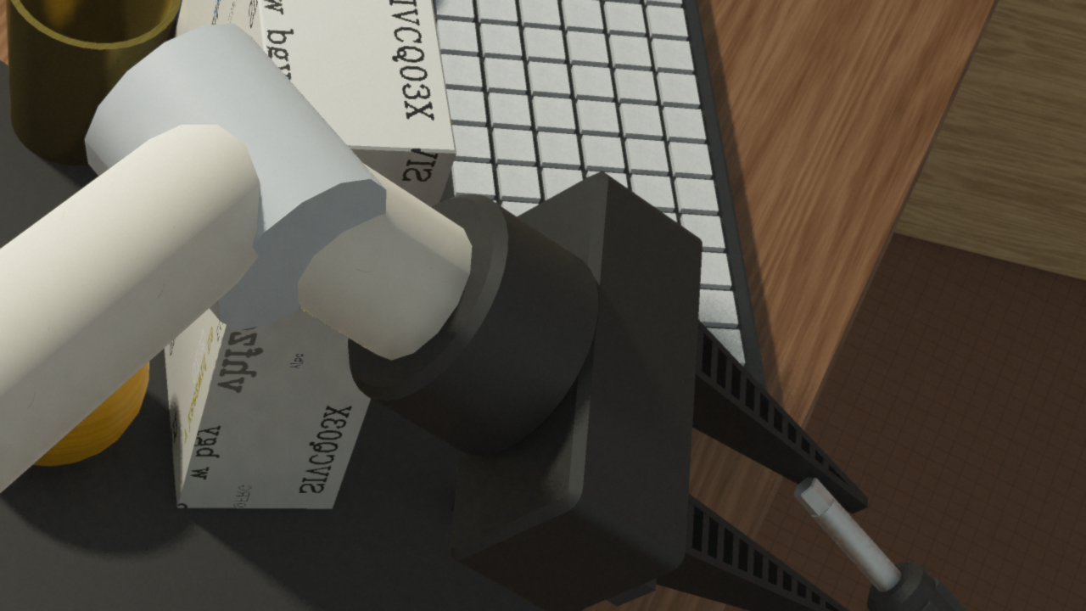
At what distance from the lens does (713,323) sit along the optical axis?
3.676ft

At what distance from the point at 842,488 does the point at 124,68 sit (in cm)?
32.3

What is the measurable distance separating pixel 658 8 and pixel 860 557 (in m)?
0.360

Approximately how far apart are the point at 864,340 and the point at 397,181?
1352 millimetres

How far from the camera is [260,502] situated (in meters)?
1.032

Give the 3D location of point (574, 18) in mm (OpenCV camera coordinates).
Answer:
(14, -123, 1199)

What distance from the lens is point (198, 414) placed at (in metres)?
0.987

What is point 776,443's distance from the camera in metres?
0.913

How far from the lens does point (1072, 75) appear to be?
211.0 centimetres

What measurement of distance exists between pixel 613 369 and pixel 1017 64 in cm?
133.7

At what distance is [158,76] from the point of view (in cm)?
76.5

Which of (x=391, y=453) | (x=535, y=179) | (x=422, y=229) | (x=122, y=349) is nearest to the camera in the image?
(x=122, y=349)

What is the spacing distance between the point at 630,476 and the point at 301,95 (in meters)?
0.146

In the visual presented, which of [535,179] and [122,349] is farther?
[535,179]

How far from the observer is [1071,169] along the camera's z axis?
219.1 cm

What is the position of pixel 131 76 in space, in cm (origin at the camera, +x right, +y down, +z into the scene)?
(-11.3, -6.2, 76.6)

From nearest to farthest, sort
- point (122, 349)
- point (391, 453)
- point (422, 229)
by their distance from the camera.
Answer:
point (122, 349)
point (422, 229)
point (391, 453)

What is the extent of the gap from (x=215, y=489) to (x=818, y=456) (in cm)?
23.0

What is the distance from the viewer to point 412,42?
0.900m

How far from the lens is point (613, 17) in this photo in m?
1.205

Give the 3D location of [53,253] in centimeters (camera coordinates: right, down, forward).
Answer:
(-11.8, -1.3, 67.8)

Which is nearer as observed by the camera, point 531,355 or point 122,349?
point 122,349

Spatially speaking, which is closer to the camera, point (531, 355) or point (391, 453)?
point (531, 355)
